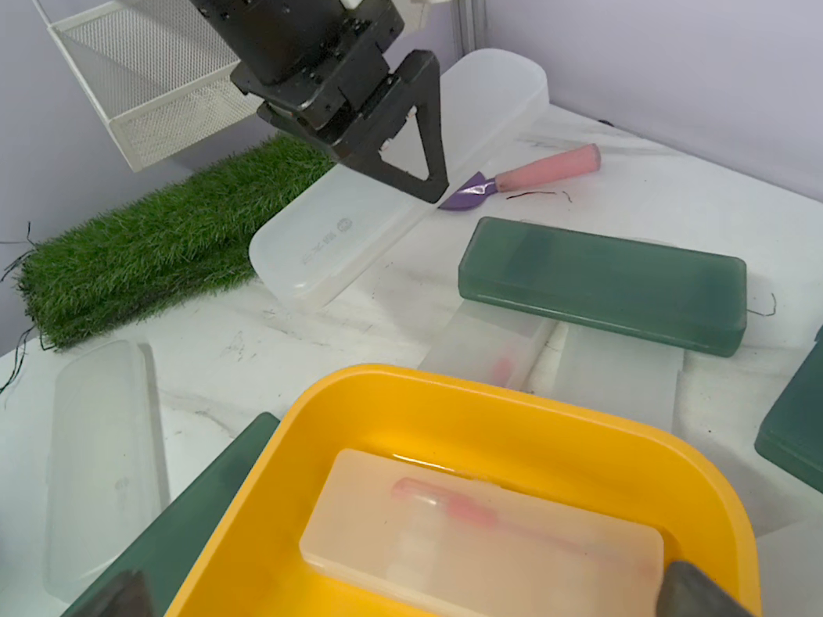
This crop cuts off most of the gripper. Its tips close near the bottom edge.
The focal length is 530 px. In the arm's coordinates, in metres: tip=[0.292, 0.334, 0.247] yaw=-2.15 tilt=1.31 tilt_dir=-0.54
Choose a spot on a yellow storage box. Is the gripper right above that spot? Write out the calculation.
Yellow storage box: at (469, 396)
Spot straight below the gripper: below the picture
Error right in the picture ≈ 0.016 m
Error up in the picture ≈ 0.159 m
Picture right, in the arm's axes = (cos(yaw), sin(yaw)) = (cos(-2.15), sin(-2.15)) = (-0.547, -0.837)
Picture up, in the arm's axes = (-sin(yaw), cos(yaw)) = (0.837, -0.547)
Move = error right × picture right + error up × picture up = 0.016 × (-0.547, -0.837) + 0.159 × (0.837, -0.547) = (0.124, -0.100) m
Goal = tip + move = (0.292, 0.334) + (0.124, -0.100) = (0.416, 0.234) m
Length of the move = √(0.124² + (-0.100)²) = 0.159 m
Lined up (within 0.02 m)? 0.159 ≥ 0.02, so no
